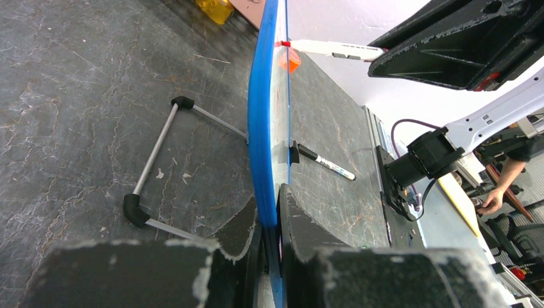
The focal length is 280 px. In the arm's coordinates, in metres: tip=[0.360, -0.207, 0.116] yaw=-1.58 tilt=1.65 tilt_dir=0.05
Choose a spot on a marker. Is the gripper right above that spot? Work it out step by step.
Marker: at (305, 151)
Where the gripper would land: (187, 261)
Offset right in the picture: about 0.140 m
Offset up in the picture: about 0.209 m
Picture right, in the arm's axes = (cos(yaw), sin(yaw)) = (cos(-1.58), sin(-1.58)) = (-0.009, -1.000)
Picture up, in the arm's axes = (-sin(yaw), cos(yaw)) = (1.000, -0.009)
Move = offset right * picture right + offset up * picture up = 0.140 * (-0.009, -1.000) + 0.209 * (1.000, -0.009) = (0.208, -0.142) m
New position = tip + move = (0.360, -0.207) + (0.208, -0.142) = (0.568, -0.349) m
Length of the move = sqrt(0.208^2 + (-0.142)^2) = 0.252 m
Lined up (within 0.02 m)? 0.252 >= 0.02, so no
